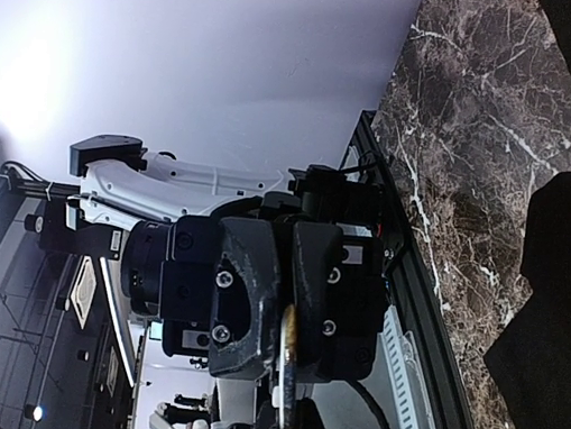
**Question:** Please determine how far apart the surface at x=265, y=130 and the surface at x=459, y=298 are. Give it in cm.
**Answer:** 46.9

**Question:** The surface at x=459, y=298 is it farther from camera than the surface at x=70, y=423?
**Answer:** no

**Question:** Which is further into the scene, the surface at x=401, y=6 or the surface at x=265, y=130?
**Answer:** surface at x=265, y=130

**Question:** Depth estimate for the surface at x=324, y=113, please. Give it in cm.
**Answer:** 68.1

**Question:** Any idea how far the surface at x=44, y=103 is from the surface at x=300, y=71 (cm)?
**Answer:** 47.9

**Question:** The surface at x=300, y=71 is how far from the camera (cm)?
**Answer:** 61.9

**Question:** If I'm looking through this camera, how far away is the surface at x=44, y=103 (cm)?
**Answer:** 60.6

